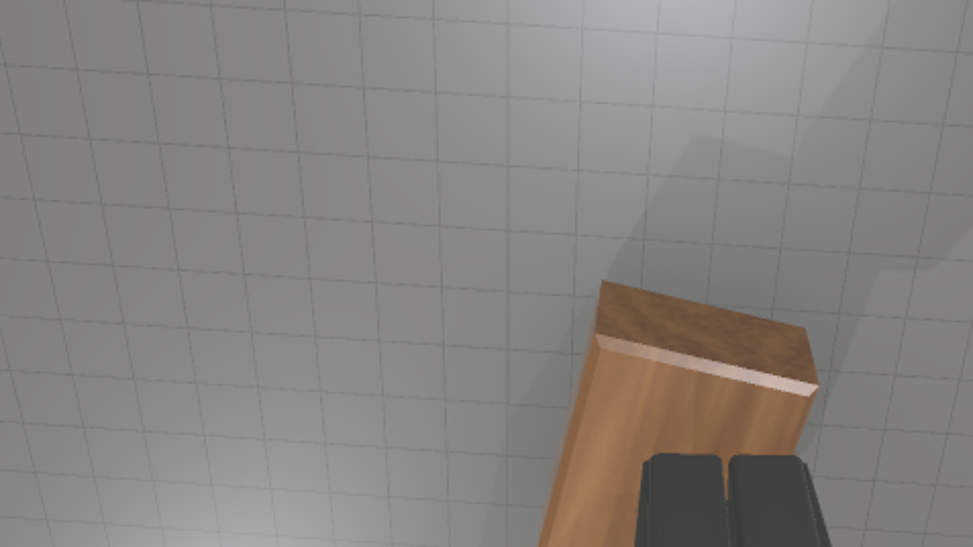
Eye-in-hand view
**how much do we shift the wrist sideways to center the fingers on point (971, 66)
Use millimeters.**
Should be 35 mm to the right.

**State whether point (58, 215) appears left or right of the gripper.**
Left, I think.

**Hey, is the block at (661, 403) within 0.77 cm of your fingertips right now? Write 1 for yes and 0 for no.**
0

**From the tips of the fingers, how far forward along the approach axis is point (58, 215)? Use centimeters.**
3.1 cm or so.

